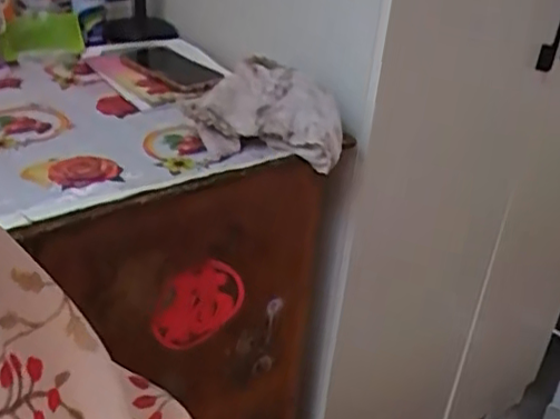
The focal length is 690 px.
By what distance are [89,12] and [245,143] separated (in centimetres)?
42.8

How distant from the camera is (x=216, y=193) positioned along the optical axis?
735mm

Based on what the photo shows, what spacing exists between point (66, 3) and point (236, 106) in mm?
416

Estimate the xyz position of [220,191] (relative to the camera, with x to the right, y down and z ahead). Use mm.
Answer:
(-63, -19, 737)

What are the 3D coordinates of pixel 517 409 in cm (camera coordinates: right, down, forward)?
(60.3, 51.0, 175.4)

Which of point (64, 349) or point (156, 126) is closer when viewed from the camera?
point (64, 349)

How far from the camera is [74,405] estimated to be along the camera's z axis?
0.28m

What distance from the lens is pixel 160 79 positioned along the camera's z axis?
94.3cm

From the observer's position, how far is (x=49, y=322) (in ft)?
0.90

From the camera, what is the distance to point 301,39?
1.00m

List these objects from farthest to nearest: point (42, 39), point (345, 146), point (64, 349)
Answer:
point (42, 39) → point (345, 146) → point (64, 349)

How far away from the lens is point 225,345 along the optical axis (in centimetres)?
92.2

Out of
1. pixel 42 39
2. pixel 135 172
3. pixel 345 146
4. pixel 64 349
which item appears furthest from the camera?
pixel 42 39

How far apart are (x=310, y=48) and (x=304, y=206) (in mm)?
257

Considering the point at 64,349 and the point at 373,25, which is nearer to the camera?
the point at 64,349

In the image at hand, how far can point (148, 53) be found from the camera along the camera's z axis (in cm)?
114.6

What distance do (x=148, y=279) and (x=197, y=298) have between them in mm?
97

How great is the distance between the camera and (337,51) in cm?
92.4

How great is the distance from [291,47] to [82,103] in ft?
1.07

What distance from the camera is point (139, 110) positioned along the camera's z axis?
0.87m

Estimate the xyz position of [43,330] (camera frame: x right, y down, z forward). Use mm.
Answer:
(-95, 49, 274)

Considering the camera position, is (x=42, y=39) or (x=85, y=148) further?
(x=42, y=39)

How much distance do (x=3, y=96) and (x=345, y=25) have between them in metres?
0.45
